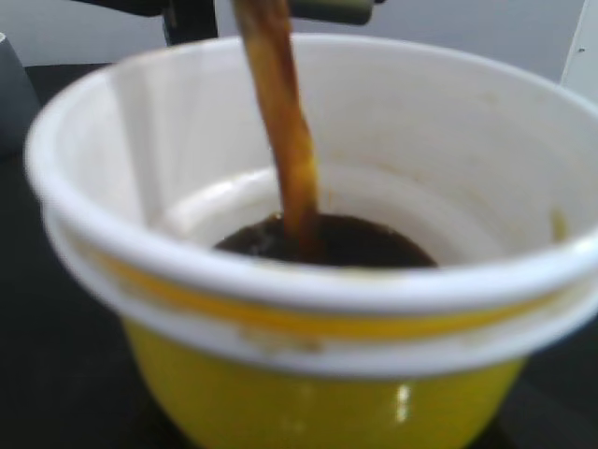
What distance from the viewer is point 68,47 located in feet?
1.84

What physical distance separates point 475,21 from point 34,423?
54.5cm

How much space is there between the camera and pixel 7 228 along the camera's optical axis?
0.28 metres

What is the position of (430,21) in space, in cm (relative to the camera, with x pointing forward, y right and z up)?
(52.9, 15.0, 21.5)

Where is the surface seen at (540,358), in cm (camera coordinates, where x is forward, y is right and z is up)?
(20.4, 10.6, -6.6)

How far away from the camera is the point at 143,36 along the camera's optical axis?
0.55 meters

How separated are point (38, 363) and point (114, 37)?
1.483ft

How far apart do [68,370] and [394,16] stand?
485 mm

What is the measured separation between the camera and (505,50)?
538 millimetres

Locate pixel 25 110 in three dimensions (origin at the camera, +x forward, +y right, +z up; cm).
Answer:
(35.7, -21.0, 7.6)

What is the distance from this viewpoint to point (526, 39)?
527 mm

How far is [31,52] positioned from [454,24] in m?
0.51

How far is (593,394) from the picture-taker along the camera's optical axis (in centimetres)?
19.1

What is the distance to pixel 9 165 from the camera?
0.35 meters

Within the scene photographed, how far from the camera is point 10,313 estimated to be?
0.23m

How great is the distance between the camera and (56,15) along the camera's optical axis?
539 mm
